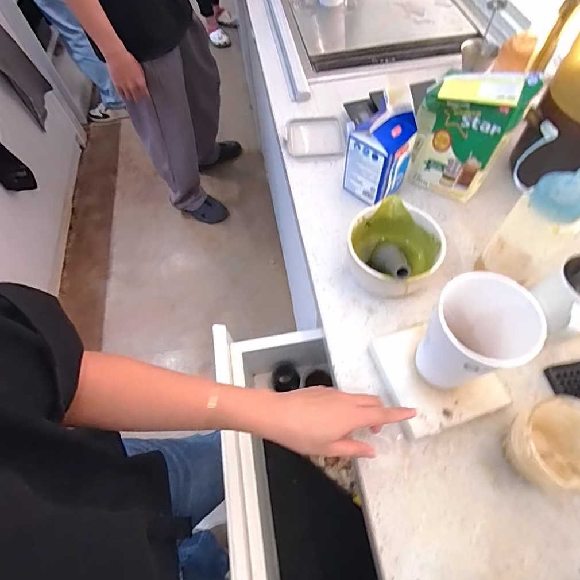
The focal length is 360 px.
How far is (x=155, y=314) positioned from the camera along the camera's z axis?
137.1 cm

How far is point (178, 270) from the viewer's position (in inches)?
56.68

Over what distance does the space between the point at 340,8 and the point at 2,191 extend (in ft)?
3.712

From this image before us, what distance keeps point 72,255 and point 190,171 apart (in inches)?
25.33

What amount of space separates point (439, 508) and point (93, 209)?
1716 mm

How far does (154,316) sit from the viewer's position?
136.6 cm

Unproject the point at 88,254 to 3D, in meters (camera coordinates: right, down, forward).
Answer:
(-0.853, -0.152, 1.540)

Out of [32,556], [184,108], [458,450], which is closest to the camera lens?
[32,556]

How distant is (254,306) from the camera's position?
4.561 ft

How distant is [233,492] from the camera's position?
46.2 centimetres

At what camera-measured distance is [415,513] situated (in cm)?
38.2

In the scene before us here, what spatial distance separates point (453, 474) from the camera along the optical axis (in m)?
0.397

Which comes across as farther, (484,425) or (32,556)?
(484,425)

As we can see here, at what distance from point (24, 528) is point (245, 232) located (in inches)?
53.50

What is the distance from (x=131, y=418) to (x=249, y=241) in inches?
47.96

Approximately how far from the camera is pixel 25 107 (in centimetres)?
134.5

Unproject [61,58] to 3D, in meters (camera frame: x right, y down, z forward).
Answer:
(-1.182, -1.200, 1.887)

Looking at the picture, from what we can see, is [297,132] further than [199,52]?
No

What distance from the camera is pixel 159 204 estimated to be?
1.579 metres

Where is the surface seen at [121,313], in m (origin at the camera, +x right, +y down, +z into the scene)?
(-0.637, 0.090, 1.379)

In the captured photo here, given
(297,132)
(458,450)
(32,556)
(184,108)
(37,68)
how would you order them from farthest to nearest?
1. (37,68)
2. (184,108)
3. (297,132)
4. (458,450)
5. (32,556)

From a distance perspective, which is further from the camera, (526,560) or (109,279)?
(109,279)

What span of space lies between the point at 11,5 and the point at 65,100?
1.328 ft
